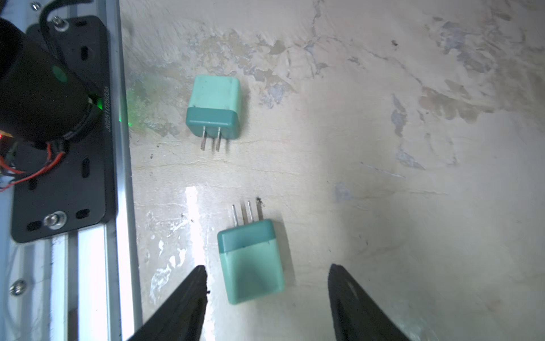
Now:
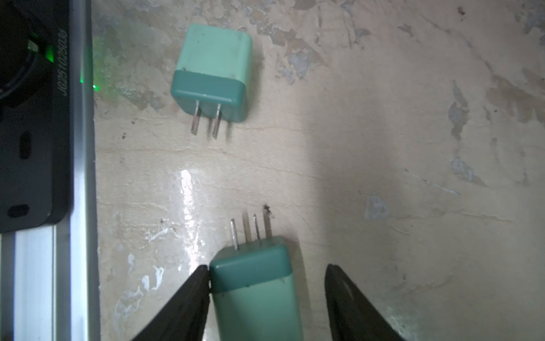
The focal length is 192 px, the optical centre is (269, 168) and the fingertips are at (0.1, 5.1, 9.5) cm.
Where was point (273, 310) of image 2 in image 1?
[263, 262]
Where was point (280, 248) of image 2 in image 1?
[266, 221]
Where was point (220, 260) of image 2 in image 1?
[225, 232]
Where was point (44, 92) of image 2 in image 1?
[97, 131]
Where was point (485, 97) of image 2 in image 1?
[418, 103]
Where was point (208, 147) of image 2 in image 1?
[213, 159]
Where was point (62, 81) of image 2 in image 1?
[107, 122]
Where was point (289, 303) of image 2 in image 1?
[273, 258]
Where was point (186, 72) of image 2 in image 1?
[195, 108]
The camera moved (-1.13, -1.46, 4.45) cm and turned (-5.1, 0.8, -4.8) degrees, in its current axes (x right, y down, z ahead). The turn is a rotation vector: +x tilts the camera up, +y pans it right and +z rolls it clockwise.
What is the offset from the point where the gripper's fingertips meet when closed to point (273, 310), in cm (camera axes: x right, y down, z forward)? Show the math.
In image 1: (263, 262)
Lens distortion: small
Corrected for the turn = (263, 262) rotated by (5.1, -0.8, 4.8) degrees = (254, 241)
Disparity in y = 241 − 310 = -69 px
Pixels from centre = 241 − 168 = 73 px
Depth = (focal length × move down − pixels from centre × move ahead) ÷ disparity = (192 × (-1.46) − 73 × 4.45) ÷ (-69) = (-280.32 − 324.85) ÷ (-69) = -605.17 ÷ (-69) = 8.8 cm
Right of the camera ≈ 0.2 cm
Down from the camera ≈ 6.0 cm
From the fingertips = (right, down, depth) − fingertips = (0.2, 6.0, 8.8) − (0.1, 5.1, 9.5) = (0.1, 0.9, -0.7) cm
Between the fingers? yes
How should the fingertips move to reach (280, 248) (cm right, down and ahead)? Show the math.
In image 1: (266, 221)
Lens distortion: small
Corrected for the turn = (266, 221) rotated by (5.1, -0.8, 4.8) degrees = (260, 203)
Disparity in y = 203 − 248 = -45 px
Pixels from centre = 203 − 168 = 35 px
Depth = (focal length × move down − pixels from centre × move ahead) ÷ disparity = (192 × (-1.46) − 35 × 4.45) ÷ (-45) = (-280.32 − 155.75) ÷ (-45) = -436.07 ÷ (-45) = 9.7 cm
Right of the camera ≈ 0.6 cm
Down from the camera ≈ 3.8 cm
From the fingertips = (right, down, depth) − fingertips = (0.6, 3.8, 9.7) − (0.1, 5.1, 9.5) = (0.5, -1.3, 0.2) cm
Between the fingers? maybe
